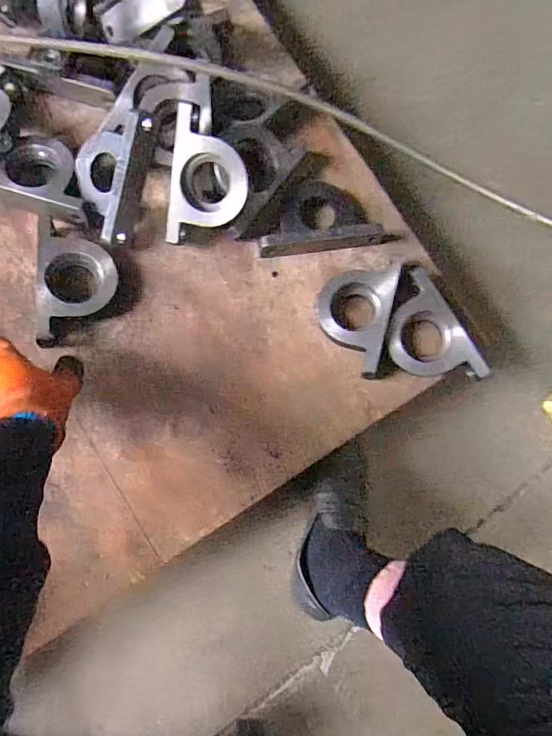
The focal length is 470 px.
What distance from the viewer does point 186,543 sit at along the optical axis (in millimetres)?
536

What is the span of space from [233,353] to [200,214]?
0.168m

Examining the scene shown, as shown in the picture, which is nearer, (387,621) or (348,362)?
(387,621)

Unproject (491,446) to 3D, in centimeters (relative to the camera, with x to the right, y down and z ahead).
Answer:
(32.1, 11.6, 70.2)

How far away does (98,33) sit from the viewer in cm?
60.5

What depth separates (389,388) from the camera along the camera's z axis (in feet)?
1.899

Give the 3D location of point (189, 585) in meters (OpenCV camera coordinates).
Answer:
(-0.099, 0.249, 0.540)

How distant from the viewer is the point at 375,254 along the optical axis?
0.610 metres

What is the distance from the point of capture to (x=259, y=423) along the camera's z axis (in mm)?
567

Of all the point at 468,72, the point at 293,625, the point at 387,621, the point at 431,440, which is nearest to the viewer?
the point at 387,621

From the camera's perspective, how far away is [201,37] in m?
0.572

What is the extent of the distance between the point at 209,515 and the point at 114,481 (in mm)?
116

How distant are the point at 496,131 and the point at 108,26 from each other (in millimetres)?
617

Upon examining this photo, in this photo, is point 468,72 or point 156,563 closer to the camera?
point 156,563

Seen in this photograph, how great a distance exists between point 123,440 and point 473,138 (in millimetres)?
739

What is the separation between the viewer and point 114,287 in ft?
1.883

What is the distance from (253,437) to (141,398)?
0.141 m

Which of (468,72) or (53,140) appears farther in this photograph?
(468,72)

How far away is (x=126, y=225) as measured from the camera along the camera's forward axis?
0.567m

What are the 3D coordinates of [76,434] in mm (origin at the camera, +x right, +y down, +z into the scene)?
(-230, 77, 543)

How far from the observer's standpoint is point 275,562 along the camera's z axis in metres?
0.640

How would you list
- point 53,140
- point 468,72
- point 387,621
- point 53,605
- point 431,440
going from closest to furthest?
point 387,621 < point 53,605 < point 53,140 < point 431,440 < point 468,72

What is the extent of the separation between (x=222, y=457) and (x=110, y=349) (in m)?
0.186
